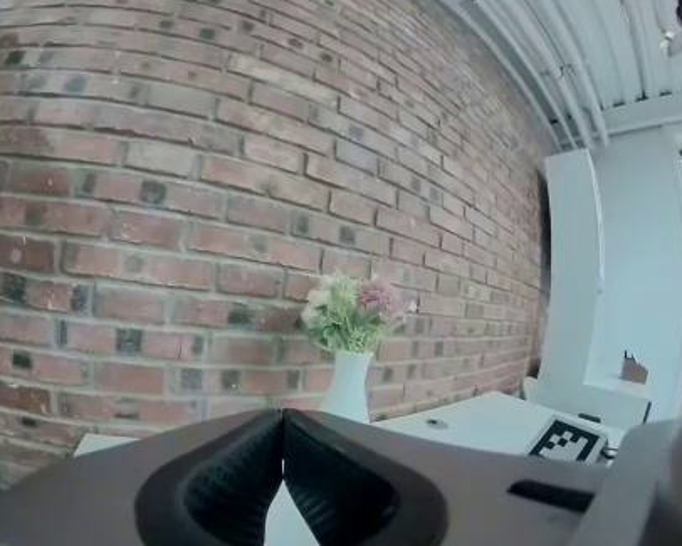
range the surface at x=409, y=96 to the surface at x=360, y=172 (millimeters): 353
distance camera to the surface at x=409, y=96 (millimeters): 674
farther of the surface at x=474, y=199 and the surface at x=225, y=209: surface at x=474, y=199
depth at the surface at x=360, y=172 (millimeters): 552
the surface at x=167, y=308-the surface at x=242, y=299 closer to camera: surface at x=167, y=308
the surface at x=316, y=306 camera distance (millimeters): 388
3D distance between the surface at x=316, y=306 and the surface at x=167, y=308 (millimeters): 235
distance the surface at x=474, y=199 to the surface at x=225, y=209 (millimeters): 808
